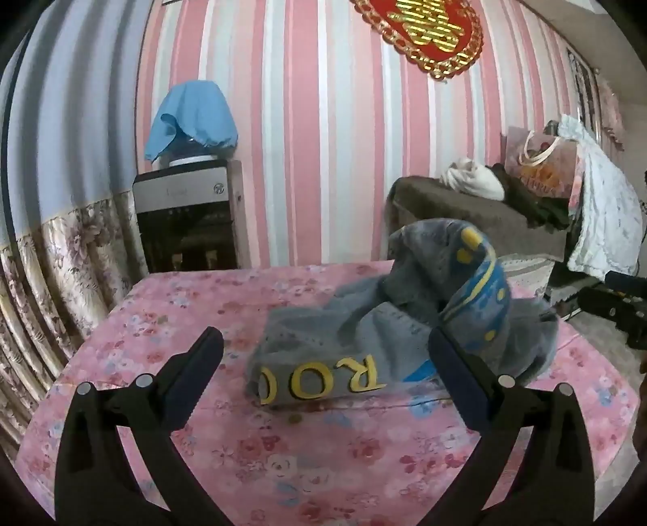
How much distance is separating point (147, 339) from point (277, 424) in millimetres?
298

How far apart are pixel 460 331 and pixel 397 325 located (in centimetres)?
7.7

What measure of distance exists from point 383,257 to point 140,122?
1.36 meters

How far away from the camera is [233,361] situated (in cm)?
33.8

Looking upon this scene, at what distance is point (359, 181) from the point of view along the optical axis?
1.06m

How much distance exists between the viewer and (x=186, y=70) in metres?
0.73

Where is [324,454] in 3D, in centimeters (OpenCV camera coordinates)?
(0.1, 20.5, 20.4)

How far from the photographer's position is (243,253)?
91.7 centimetres

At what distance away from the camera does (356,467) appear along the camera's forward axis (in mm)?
186

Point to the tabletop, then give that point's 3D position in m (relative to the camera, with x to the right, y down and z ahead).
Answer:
(162,316), at (-0.333, 0.117, 0.429)

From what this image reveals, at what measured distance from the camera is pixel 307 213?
3.554 feet

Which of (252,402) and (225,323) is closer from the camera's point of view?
(252,402)

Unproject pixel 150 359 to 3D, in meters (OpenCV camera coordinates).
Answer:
(-0.286, 0.164, 0.315)

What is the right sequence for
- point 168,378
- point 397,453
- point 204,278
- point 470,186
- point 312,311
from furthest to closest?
1. point 470,186
2. point 204,278
3. point 312,311
4. point 397,453
5. point 168,378

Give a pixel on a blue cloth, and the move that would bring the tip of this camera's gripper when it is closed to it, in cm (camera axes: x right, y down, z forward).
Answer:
(194, 117), offset (-42.9, -50.6, 52.3)

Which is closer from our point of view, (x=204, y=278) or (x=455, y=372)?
(x=455, y=372)

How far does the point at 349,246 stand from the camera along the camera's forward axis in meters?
1.17

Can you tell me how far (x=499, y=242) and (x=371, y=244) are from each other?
2.016 feet

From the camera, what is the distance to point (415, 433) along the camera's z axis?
8.57 inches
